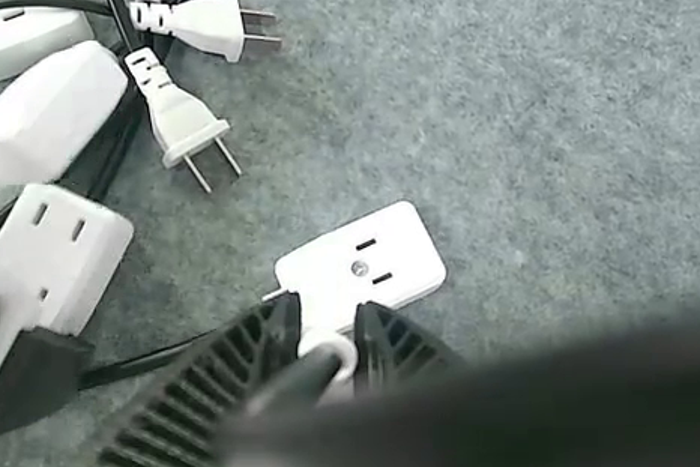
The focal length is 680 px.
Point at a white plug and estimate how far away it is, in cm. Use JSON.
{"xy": [24, 140], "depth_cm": 19.3}
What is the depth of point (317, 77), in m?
0.262
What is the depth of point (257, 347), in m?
0.118
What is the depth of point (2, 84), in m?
0.242
